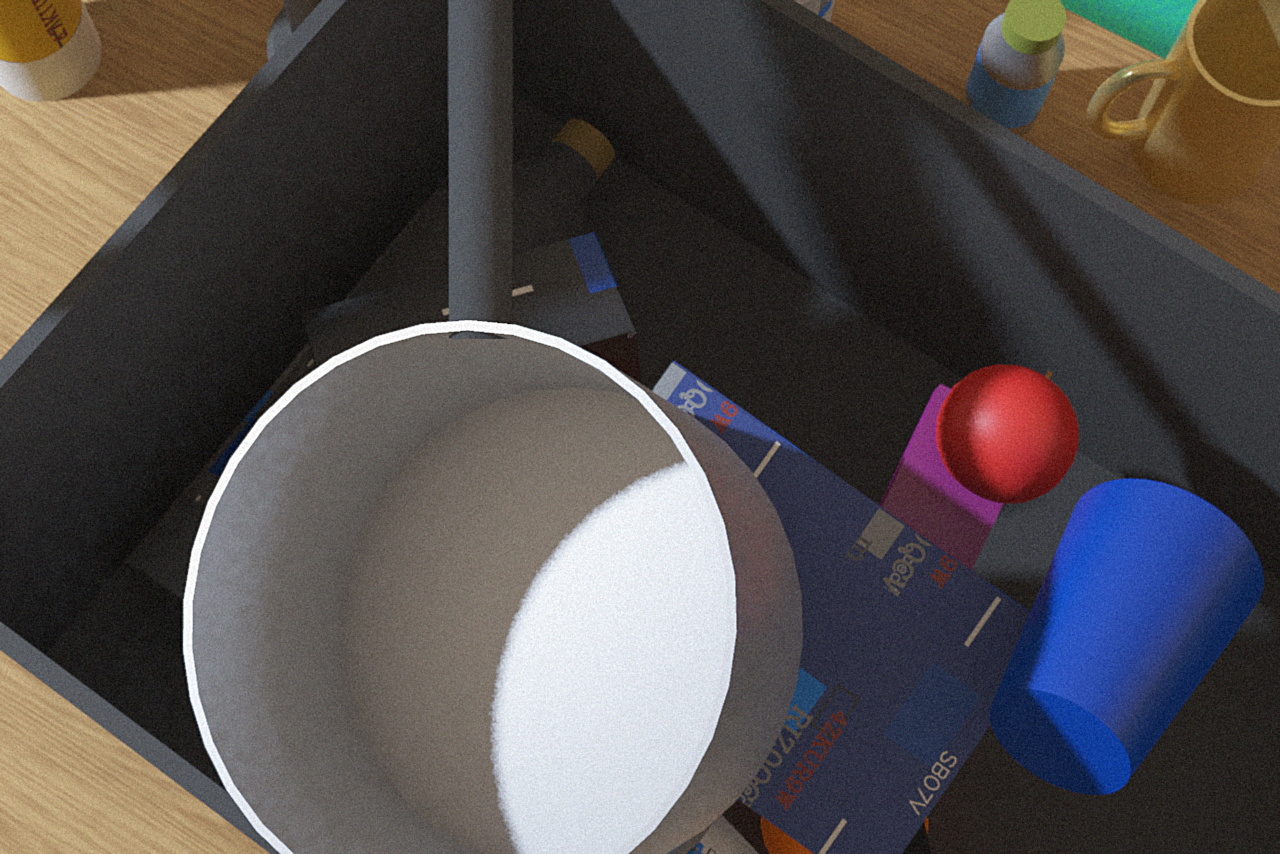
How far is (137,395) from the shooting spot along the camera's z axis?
809 millimetres

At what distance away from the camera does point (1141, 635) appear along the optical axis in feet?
2.162

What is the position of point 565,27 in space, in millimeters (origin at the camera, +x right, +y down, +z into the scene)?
(-37, -196, 897)

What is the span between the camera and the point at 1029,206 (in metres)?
0.770

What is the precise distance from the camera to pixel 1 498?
2.476 feet

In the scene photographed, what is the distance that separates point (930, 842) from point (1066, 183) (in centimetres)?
32.2

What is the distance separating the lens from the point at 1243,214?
983mm

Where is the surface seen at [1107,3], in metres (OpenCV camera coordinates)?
(0.480, -0.435, 1.875)

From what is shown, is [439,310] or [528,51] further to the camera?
[528,51]

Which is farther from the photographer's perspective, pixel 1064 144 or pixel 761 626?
pixel 1064 144

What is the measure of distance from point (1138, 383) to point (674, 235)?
262 mm

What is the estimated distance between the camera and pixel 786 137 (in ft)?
2.790

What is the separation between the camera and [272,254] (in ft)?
2.776

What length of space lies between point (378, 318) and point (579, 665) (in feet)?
0.579

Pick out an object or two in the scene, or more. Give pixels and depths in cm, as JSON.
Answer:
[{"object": "bottle", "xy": [1017, 63], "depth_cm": 92.9}, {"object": "pot", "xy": [487, 575], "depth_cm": 72.9}]

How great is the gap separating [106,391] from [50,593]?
0.409 feet

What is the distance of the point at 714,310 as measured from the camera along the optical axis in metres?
0.955

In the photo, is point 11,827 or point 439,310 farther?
point 11,827
